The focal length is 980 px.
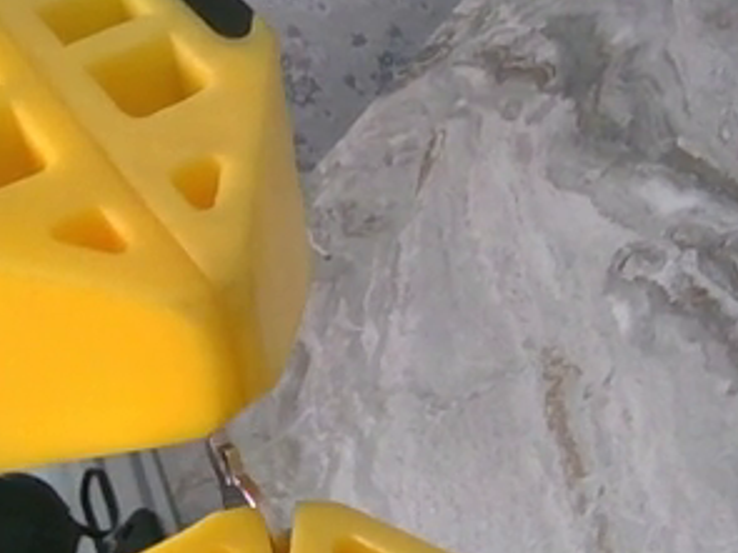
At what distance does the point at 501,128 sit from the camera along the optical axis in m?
0.592

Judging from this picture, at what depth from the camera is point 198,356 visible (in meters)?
0.083

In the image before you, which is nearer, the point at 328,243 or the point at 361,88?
the point at 328,243

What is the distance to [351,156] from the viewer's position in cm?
69.8

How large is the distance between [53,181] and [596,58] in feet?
1.705

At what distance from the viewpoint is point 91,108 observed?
0.092 metres

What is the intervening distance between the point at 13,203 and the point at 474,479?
39.2cm

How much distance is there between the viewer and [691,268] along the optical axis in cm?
44.0

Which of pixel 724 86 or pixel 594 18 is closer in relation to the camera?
pixel 724 86

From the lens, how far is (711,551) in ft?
1.196

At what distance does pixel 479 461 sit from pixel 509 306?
0.277 feet

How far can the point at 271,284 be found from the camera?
0.298ft

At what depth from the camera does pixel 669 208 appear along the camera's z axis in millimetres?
468

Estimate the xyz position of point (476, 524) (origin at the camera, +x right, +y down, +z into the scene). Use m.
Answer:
(0.045, 0.106, 0.441)

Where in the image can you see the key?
(221, 464)

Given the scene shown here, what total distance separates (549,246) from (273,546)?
43.8 centimetres

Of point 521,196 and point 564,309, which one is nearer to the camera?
point 564,309

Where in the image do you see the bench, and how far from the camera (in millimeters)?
(666,341), 428 millimeters

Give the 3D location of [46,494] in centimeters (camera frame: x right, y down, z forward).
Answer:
(-15.8, 10.6, 47.4)
